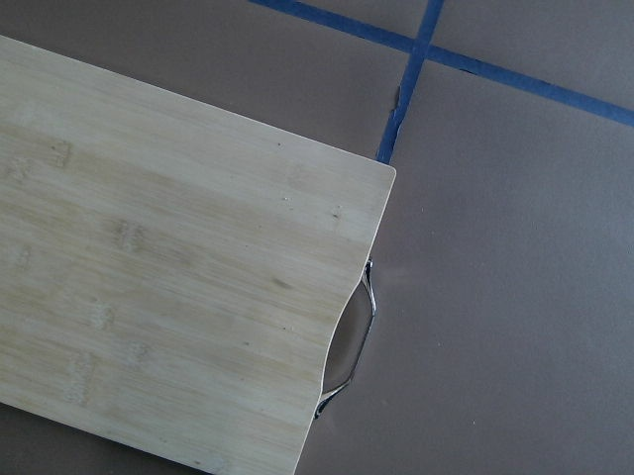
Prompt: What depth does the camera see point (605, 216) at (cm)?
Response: 32.3

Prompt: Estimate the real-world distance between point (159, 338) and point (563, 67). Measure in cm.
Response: 33.8

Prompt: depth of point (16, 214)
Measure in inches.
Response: 12.4

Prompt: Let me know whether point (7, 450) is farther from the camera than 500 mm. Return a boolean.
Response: false

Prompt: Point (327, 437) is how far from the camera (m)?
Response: 0.329

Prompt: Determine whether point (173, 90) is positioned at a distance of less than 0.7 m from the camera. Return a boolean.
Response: true

